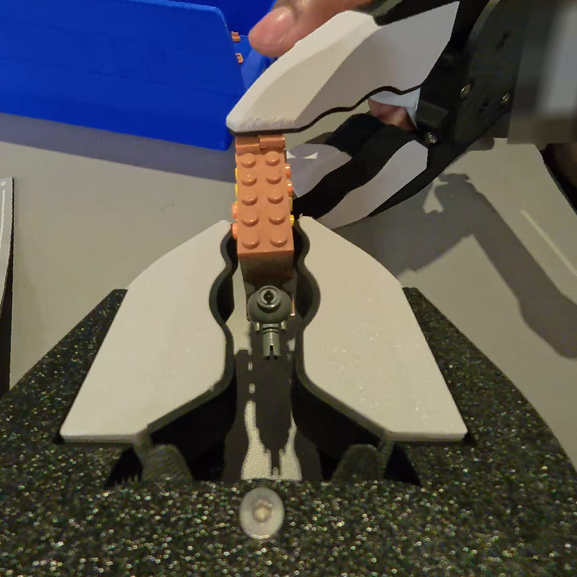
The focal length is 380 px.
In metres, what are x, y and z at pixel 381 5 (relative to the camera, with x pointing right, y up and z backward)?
(0.029, 0.093, -0.117)

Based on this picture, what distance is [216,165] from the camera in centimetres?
26.7

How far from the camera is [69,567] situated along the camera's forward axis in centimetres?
4.7

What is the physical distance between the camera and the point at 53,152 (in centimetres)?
25.9

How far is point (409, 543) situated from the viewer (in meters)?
0.052

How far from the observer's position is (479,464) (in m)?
0.064

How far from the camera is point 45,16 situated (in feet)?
0.645

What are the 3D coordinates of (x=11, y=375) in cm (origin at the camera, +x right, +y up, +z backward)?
(-13.3, -3.9, -17.9)

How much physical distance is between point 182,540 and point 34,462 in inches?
1.11

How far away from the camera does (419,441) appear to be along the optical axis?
0.067 metres

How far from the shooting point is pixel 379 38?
11.9cm

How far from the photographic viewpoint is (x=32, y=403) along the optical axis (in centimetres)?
6.7

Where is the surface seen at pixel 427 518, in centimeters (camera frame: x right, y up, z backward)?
(1.7, -2.9, -5.4)
